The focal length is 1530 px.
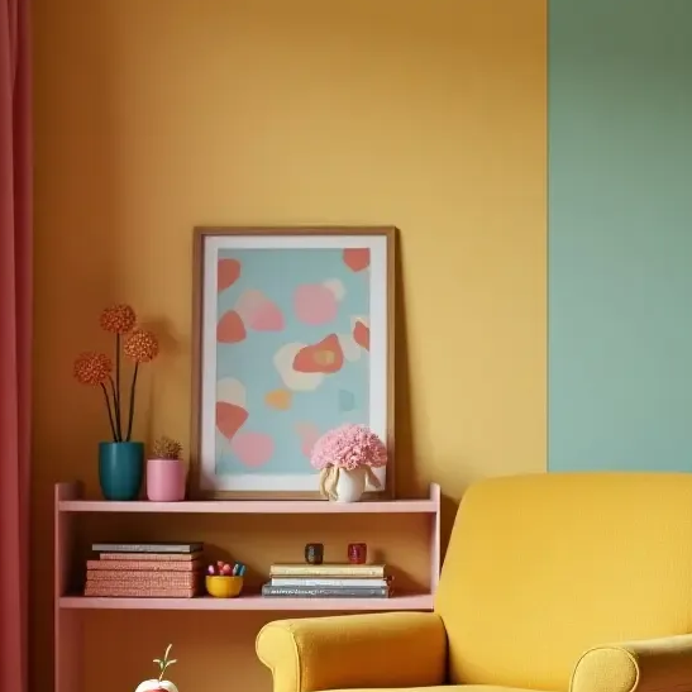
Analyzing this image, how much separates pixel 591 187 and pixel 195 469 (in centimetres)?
126

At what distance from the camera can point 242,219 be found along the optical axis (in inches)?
160

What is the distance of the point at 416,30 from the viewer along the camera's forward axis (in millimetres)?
4058

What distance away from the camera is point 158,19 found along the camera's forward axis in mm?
4107

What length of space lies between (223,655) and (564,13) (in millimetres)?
1894

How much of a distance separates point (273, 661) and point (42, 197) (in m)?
1.49

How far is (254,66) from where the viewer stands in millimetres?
4088

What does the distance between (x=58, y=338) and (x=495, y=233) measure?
3.86 ft

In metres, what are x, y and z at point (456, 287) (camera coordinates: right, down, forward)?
(0.29, -0.15, 4.00)

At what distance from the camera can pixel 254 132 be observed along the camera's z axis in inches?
160

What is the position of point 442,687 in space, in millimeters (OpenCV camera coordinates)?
(209, 743, 3296)

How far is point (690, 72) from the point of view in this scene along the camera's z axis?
398 cm

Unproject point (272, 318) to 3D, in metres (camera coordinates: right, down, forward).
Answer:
(-0.19, -0.07, 4.00)

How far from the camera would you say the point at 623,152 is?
3981mm

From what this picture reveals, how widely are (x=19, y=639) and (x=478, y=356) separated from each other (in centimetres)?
136

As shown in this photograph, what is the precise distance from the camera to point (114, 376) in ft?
13.2

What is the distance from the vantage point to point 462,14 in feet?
13.3

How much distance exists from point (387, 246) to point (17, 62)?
104 centimetres
